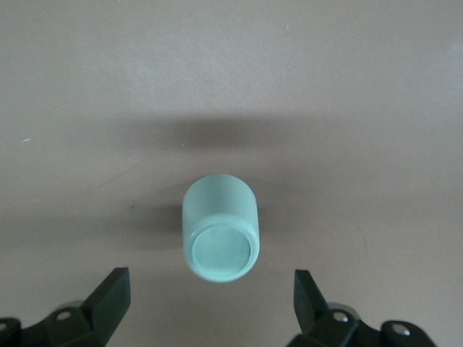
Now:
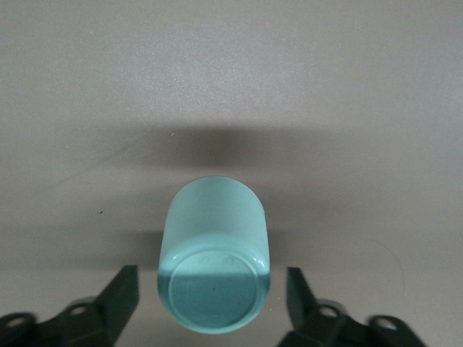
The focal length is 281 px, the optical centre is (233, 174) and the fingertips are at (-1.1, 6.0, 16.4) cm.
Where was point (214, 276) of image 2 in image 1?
[221, 241]
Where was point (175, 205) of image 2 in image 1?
[188, 199]
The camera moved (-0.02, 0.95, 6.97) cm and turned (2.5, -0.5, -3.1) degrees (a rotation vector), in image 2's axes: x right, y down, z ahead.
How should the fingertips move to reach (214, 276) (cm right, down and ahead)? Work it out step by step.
Same point in image 1: (221, 241)
Lens distortion: small
With the camera's turn undone = (221, 241) rotated by (-2.5, 0.5, 3.1) degrees = (219, 253)
Disparity in y = 253 - 276 = -23 px
Pixels from centre = 253 - 174 = 79 px
Depth = (focal length * move down - pixels from centre * move ahead) / disparity = (281 * 0.95 - 79 * 6.97) / (-23) = (266.95 - 550.63) / (-23) = -283.68 / (-23) = 12.3 cm
Right of the camera = (x - centre x) * depth / focal length = (214 - 233) * 12.3 / 281 = -0.8 cm
Down from the camera = (y - centre y) * depth / focal length = (276 - 174) * 12.3 / 281 = 4.5 cm
Offset = (right, down, depth) - fingertips = (-0.8, 4.5, 12.3) - (-1.1, 6.0, 16.4) = (0.3, -1.5, -4.1) cm
Between the fingers? no
